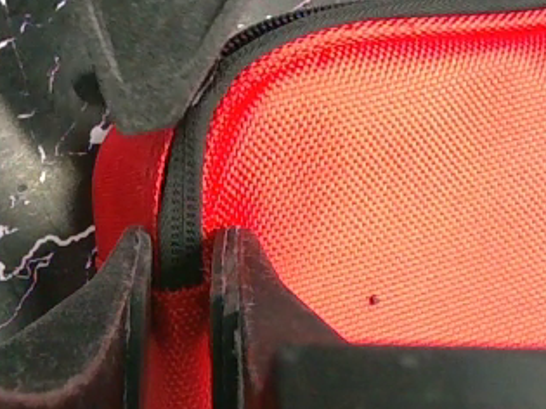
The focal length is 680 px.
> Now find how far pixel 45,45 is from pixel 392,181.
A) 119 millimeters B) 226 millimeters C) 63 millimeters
A
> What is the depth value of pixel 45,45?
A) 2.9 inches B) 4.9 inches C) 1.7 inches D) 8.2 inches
D
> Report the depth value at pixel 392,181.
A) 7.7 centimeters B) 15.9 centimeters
B
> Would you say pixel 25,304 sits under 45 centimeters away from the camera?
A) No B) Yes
B
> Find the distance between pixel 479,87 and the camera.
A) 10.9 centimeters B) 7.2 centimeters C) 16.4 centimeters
C
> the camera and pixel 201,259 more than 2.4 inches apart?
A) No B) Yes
B
